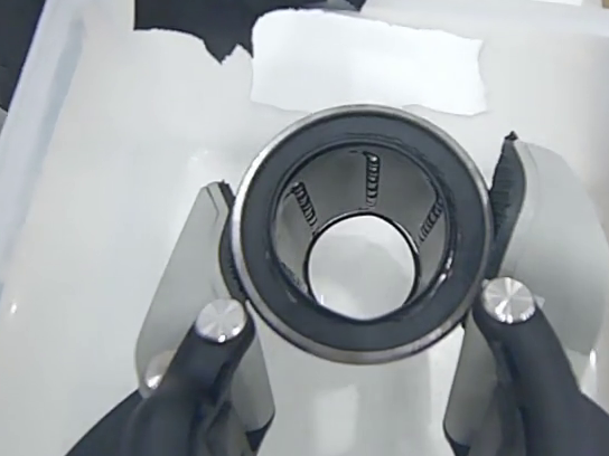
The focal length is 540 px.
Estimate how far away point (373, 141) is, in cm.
11.2
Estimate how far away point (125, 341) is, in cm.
19.5
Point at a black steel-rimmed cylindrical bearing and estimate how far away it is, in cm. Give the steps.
Location: (274, 203)
Edges: (233, 209), (487, 260)
Size in the image = sqrt((487 - 233)^2 + (260 - 209)^2) = 259 px
Actual size: about 5.0 cm
Depth = focal length * actual size / size in the image = 540 * 5.0 / 259 = 10.4 cm
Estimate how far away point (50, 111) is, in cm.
12.9
